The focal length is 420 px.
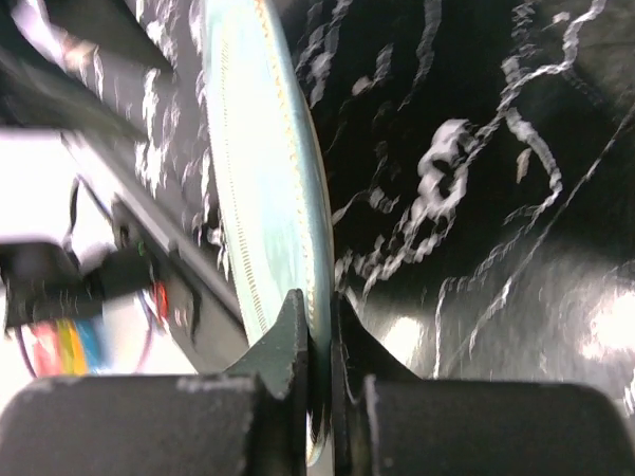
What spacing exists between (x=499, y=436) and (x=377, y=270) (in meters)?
0.207

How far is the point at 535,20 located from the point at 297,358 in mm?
149

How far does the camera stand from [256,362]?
0.279 ft

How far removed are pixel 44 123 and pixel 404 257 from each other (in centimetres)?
21.1

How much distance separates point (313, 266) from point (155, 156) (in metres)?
0.358

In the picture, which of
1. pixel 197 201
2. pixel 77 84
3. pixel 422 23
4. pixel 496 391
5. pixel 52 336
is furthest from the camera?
pixel 52 336

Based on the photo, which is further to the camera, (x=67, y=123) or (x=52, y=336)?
(x=52, y=336)

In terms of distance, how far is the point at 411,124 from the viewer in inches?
7.79

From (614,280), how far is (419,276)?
0.284ft

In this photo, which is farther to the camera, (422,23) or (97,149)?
(97,149)

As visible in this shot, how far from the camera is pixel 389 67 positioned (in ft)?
0.654

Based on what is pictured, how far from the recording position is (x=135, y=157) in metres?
0.448

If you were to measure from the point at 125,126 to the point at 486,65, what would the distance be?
0.195m

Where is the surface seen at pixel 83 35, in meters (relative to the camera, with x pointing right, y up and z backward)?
(-0.135, 0.117, -0.241)

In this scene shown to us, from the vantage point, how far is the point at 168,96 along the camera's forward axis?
0.362 meters

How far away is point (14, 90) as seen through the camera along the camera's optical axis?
0.690 feet

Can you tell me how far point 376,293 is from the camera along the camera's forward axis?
241mm

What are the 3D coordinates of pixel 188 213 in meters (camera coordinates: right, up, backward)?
(-0.120, 0.023, -0.389)

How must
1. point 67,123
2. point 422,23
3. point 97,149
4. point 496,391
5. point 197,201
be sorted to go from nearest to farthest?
point 496,391, point 422,23, point 67,123, point 197,201, point 97,149

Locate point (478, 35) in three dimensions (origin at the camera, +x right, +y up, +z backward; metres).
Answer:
(0.065, 0.082, -0.166)

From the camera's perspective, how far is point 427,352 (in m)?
0.224

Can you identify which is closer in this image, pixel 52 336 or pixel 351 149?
pixel 351 149

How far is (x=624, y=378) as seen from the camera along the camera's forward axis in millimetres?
156
